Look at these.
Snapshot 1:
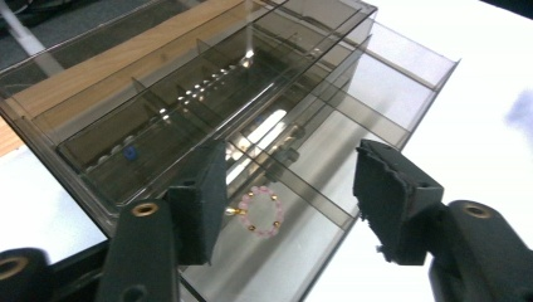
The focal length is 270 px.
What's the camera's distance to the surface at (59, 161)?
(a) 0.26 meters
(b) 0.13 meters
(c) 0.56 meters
b

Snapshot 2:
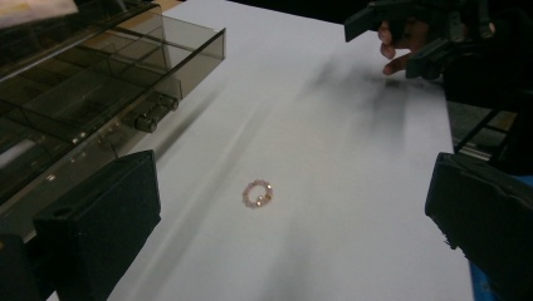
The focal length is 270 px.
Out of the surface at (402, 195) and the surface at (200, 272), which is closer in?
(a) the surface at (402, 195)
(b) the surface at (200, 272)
b

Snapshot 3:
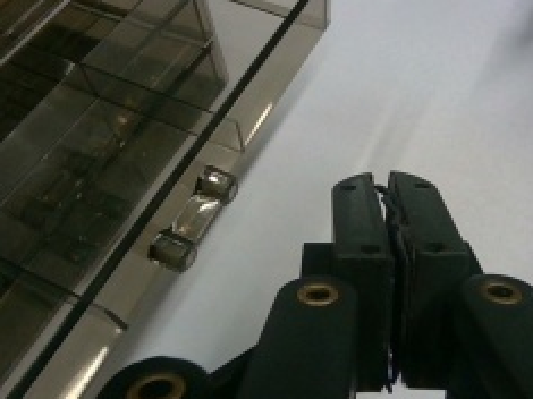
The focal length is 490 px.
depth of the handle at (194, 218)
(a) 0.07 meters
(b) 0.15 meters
b

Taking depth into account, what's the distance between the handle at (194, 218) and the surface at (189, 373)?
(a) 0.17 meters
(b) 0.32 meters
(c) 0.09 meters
c

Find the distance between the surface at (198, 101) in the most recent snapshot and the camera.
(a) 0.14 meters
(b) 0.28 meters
b

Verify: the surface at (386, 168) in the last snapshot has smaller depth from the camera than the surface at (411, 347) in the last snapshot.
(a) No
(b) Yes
a

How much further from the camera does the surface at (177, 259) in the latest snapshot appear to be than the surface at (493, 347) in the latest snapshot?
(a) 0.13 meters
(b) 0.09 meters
b

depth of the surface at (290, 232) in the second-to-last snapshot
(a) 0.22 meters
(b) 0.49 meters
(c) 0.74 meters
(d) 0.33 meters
a

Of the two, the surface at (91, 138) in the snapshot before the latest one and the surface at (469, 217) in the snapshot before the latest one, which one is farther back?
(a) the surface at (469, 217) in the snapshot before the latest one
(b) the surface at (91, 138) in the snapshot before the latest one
b

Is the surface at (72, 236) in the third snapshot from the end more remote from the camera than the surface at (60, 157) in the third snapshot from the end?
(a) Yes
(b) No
a

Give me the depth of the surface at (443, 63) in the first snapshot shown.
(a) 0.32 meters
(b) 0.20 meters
b

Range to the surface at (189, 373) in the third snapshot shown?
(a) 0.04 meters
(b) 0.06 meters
b

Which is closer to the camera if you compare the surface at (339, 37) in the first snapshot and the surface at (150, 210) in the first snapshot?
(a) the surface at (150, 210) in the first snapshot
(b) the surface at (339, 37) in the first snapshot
a

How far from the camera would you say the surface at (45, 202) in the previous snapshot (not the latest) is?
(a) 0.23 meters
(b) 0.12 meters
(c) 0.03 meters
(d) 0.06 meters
b

